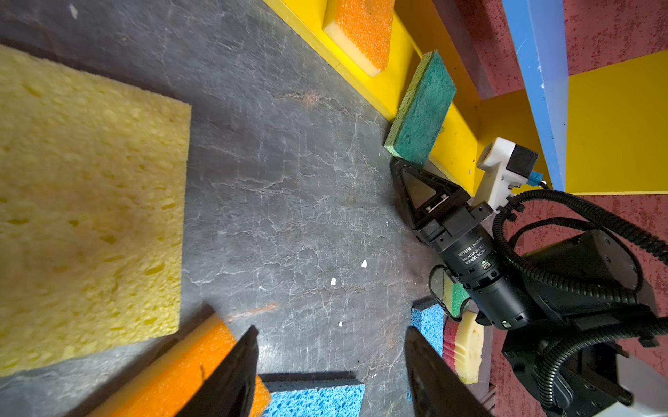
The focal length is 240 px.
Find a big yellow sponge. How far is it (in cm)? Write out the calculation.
Position in the image: (94, 138)
Endpoints: (95, 75), (95, 351)
Apparent size = 351 - 75 = 276 px
Real size ≈ 11.9 cm
Depth = focal length * real size / apparent size = 240 * 11.9 / 276 = 10.3 cm
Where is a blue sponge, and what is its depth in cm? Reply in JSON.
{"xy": [309, 398], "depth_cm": 19.5}
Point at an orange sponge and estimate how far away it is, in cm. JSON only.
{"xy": [156, 394], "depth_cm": 12.1}
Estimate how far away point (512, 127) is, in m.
0.444
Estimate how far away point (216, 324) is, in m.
0.143
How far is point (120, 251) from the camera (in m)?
0.114
